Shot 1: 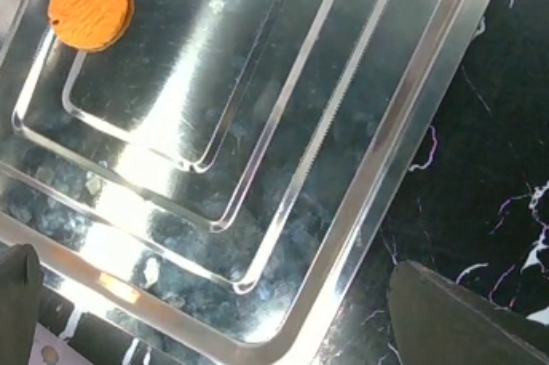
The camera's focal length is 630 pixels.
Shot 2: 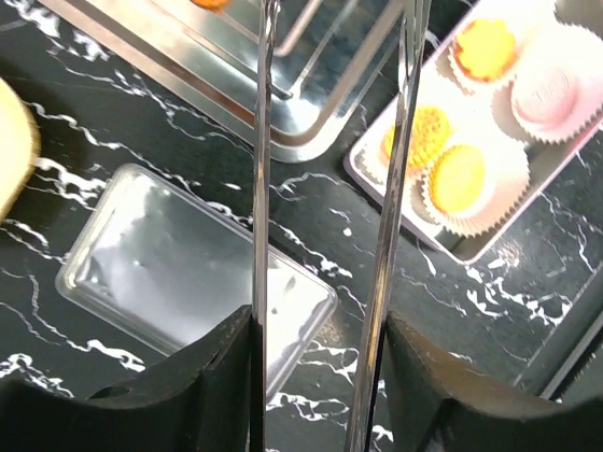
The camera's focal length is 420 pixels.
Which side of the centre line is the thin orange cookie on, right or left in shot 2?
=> Right
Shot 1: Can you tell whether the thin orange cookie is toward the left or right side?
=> Left
